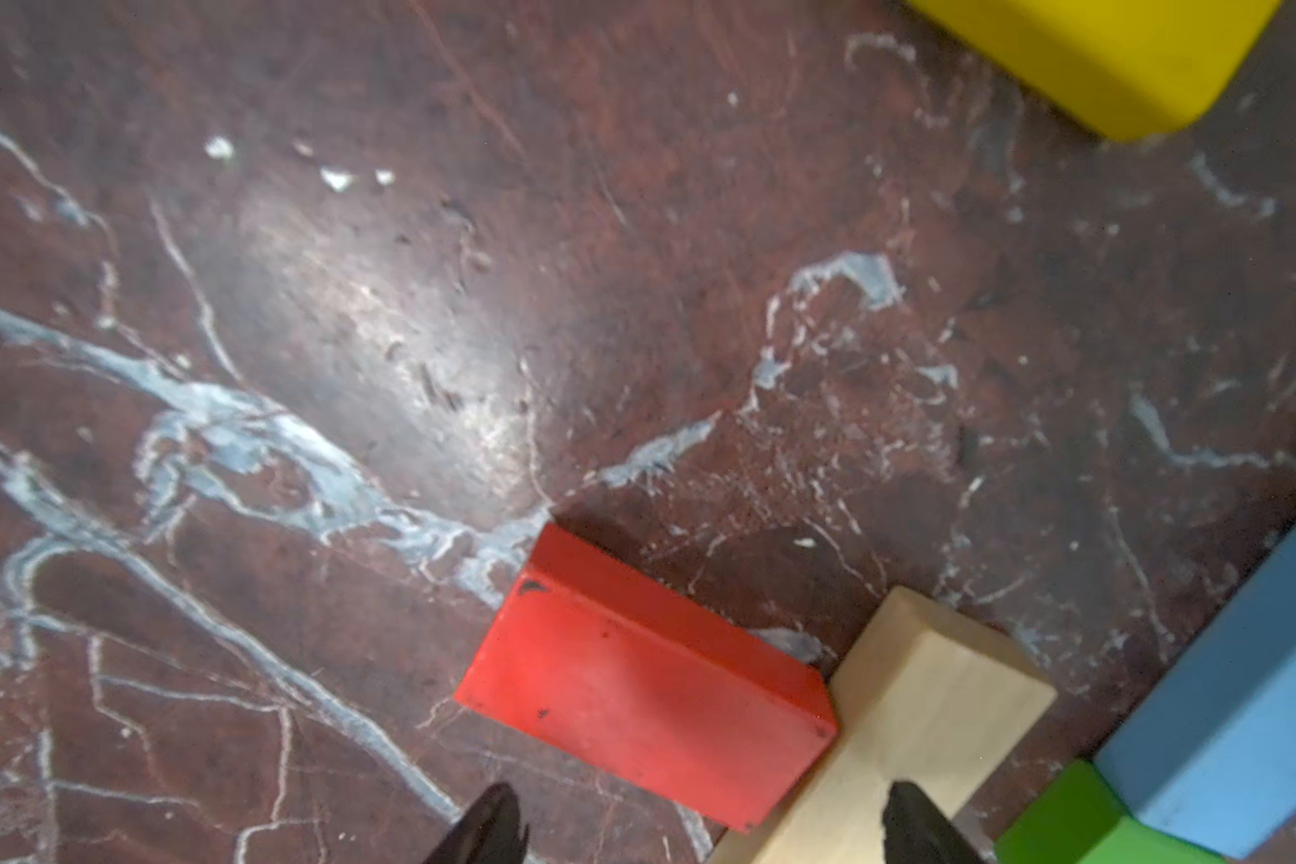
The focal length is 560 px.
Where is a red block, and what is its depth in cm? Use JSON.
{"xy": [615, 671], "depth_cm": 9.3}
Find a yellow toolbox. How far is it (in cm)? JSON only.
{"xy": [1137, 64], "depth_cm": 6.3}
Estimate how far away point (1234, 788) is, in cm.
10.7
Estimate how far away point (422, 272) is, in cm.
8.4
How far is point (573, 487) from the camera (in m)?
0.097
